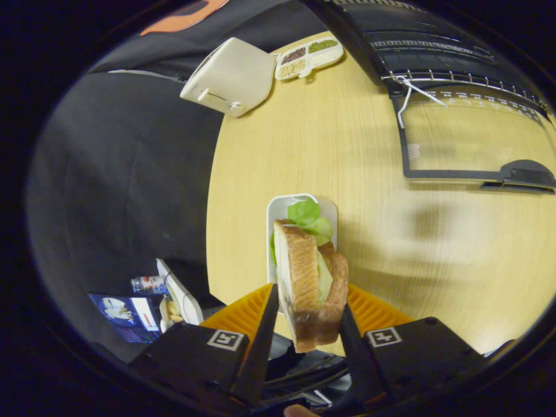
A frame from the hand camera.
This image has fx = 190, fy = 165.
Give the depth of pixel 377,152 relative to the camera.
About 19.4 cm.
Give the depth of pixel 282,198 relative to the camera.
About 23.3 cm.
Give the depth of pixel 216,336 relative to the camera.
About 6.4 cm.
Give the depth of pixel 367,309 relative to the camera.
About 8.9 cm.
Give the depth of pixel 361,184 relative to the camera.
About 20.9 cm.
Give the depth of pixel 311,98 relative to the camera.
About 26.1 cm.
